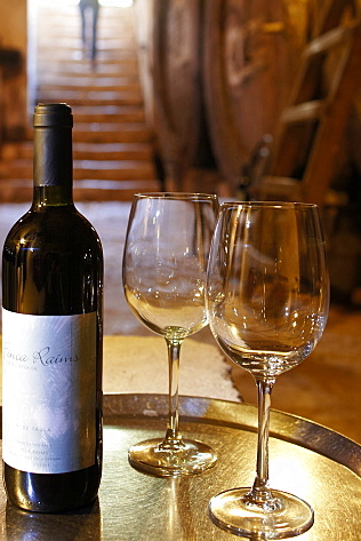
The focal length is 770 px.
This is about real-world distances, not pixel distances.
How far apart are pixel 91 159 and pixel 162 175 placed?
2.53 feet

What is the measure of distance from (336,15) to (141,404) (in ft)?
8.86

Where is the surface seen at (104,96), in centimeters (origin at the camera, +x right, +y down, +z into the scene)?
(-91, -209, 908)

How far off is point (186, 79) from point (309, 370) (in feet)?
12.1

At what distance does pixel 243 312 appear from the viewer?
2.19ft

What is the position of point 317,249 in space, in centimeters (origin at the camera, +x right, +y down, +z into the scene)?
(11, -2, 66)

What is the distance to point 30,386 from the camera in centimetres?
63

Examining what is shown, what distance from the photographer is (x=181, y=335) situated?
2.65ft

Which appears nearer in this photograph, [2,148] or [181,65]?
[181,65]

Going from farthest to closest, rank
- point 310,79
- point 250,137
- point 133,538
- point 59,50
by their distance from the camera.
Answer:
point 59,50 > point 250,137 > point 310,79 > point 133,538

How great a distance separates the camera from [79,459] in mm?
649

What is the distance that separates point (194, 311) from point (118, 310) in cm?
252

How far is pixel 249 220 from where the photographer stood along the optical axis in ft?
2.12

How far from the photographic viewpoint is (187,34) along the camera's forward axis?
5.77 metres

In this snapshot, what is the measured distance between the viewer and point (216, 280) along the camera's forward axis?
66cm

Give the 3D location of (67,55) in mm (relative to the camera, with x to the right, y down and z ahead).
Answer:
(-1558, -2965, 10330)

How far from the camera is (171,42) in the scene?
258 inches

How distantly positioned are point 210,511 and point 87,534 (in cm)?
11

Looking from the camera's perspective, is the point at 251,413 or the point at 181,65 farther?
the point at 181,65

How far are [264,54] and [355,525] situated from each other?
3753mm

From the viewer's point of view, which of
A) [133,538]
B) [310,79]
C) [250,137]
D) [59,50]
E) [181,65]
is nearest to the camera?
[133,538]

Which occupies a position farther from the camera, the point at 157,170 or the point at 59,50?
the point at 59,50

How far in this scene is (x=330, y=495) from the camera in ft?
2.35
